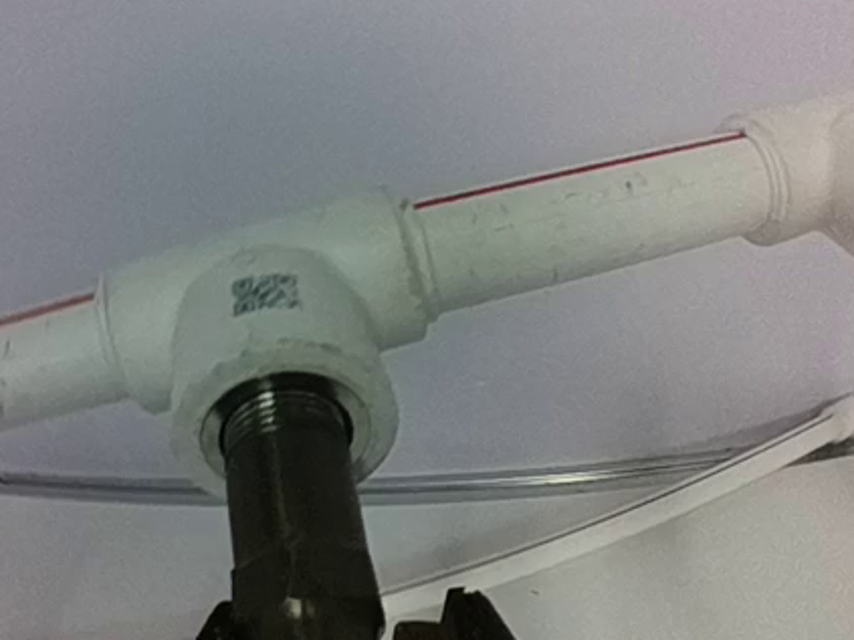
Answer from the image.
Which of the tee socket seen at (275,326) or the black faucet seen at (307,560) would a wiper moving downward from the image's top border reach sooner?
The tee socket.

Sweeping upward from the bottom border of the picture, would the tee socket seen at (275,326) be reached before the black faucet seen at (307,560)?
No.

